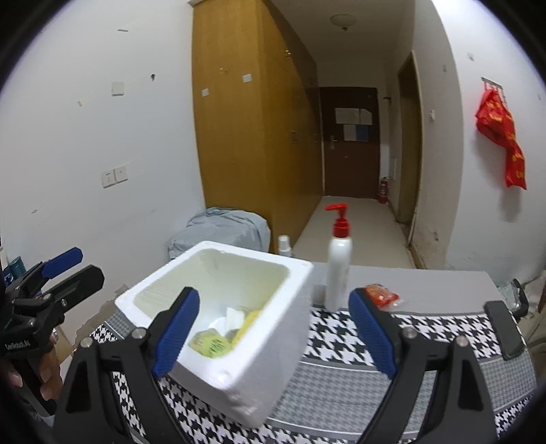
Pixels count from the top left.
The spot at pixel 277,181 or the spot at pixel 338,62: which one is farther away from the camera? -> the spot at pixel 338,62
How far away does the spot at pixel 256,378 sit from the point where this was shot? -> 0.14 metres or so.
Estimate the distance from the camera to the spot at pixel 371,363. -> Close to 0.25 metres.
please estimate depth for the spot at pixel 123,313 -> It's roughly 0.17 metres from the lens.
